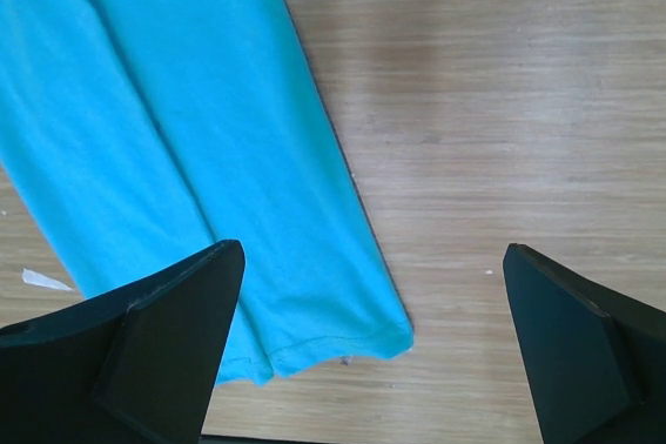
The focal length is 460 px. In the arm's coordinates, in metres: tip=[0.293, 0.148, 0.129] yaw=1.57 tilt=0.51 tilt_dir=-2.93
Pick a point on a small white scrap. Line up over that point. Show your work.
Small white scrap: pixel (29, 277)
Spot straight below the gripper: (397, 151)
Error right in the image ≈ -0.256 m
Error up in the image ≈ -0.102 m
Image right, in the arm's axes = (cos(yaw), sin(yaw)) = (cos(1.57), sin(1.57)) = (0.001, 1.000)
Image up, in the arm's axes = (-sin(yaw), cos(yaw)) = (-1.000, 0.001)
Move = error right × image right + error up × image up = -0.256 × (0.001, 1.000) + (-0.102) × (-1.000, 0.001) = (0.102, -0.256) m
New position = tip + move = (0.293, 0.148) + (0.102, -0.256) = (0.395, -0.108) m
Length of the move = √(0.102² + (-0.256)²) = 0.276 m
Lined up already (within 0.02 m)? 0.276 ≥ 0.02, so no
